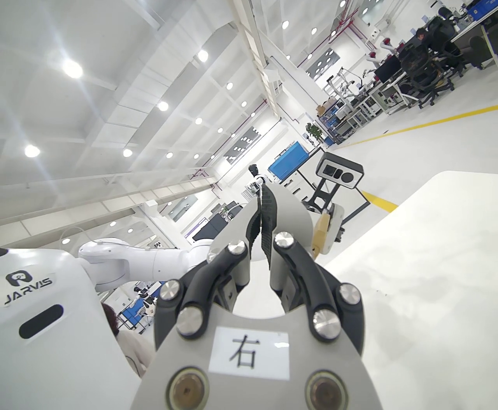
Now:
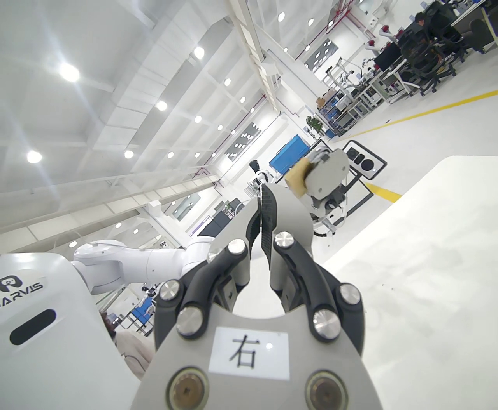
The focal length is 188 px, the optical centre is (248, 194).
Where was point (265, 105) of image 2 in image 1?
[266, 110]
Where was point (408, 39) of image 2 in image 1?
[408, 52]
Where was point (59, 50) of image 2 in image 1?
[62, 47]
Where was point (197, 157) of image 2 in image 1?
[196, 158]
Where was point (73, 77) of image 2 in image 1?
[76, 73]
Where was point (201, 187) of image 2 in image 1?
[199, 188]
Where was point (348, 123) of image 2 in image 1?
[346, 131]
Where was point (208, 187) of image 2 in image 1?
[205, 189]
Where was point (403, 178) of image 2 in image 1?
[398, 188]
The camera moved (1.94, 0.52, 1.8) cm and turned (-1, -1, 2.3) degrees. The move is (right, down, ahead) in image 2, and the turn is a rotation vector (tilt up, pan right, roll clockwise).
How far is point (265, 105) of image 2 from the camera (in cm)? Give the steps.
Same point in image 1: (266, 110)
Lens distortion: small
With the camera's turn undone = (266, 110) rotated by (1, 1, -2.3) degrees = (266, 105)
Disparity in x = 266 - 265 = 1 px, too small to triangulate
Depth by eye ≈ 644.4 cm
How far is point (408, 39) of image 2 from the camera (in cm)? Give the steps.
Same point in image 1: (408, 52)
Lens distortion: too large to triangulate
Depth by eye ≈ 279.8 cm
